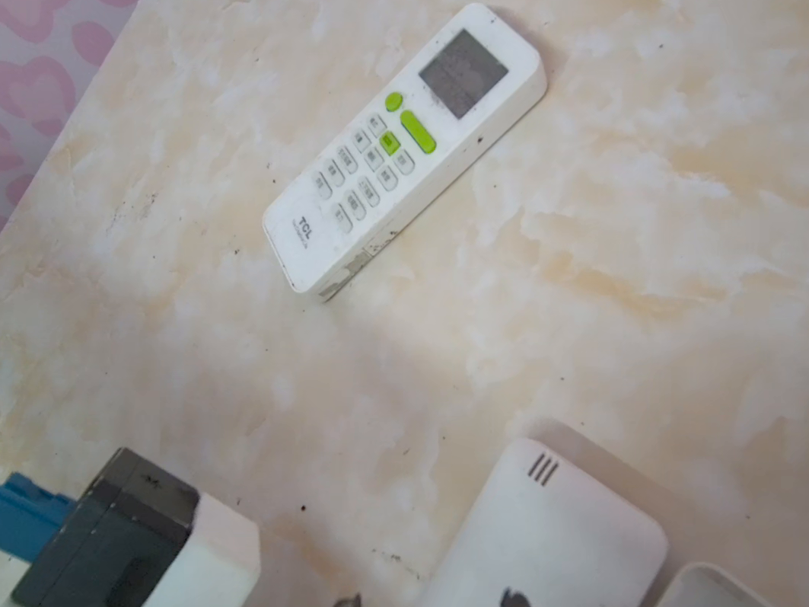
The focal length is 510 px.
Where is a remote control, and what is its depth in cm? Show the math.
Pixel: (470, 83)
Opposite edges: (280, 264), (520, 36)
Size in pixels = √((520 − 280)² + (264 − 36)²) = 331 px
Physical size ≈ 13.8 cm
Depth = focal length × physical size / size in pixels = 510 × 13.8 / 331 = 21.3 cm
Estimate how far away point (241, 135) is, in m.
0.304
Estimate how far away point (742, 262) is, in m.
0.164
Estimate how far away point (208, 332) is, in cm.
27.0
